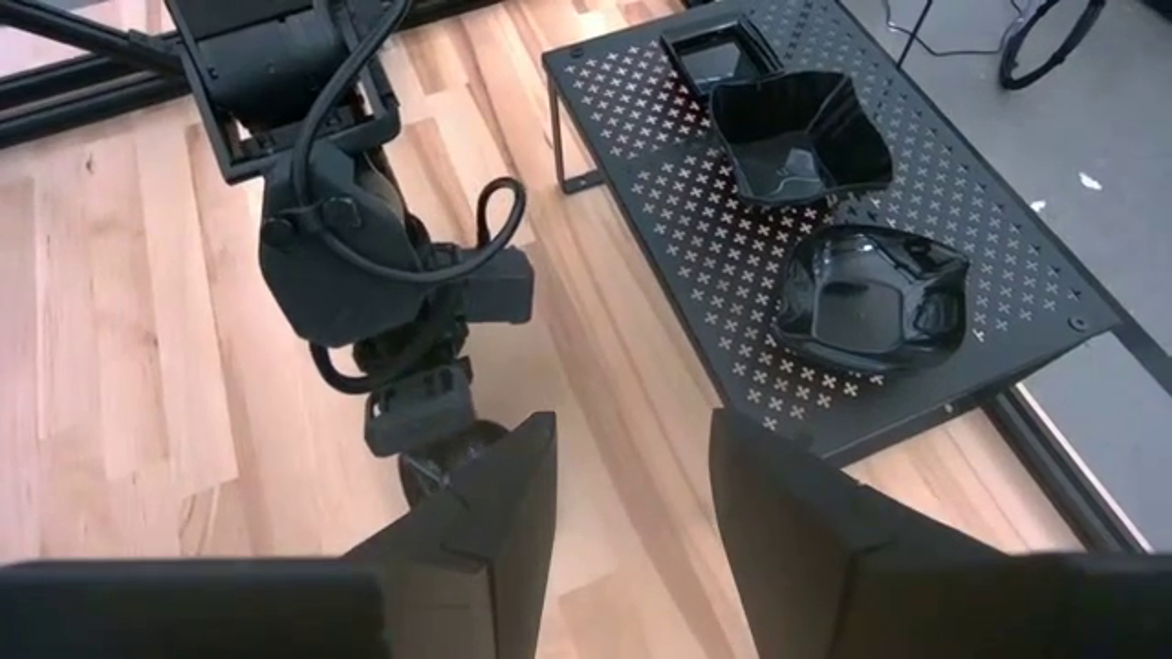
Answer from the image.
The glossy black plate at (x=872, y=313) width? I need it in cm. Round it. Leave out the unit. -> 9
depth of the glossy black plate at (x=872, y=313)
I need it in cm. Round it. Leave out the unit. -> 31
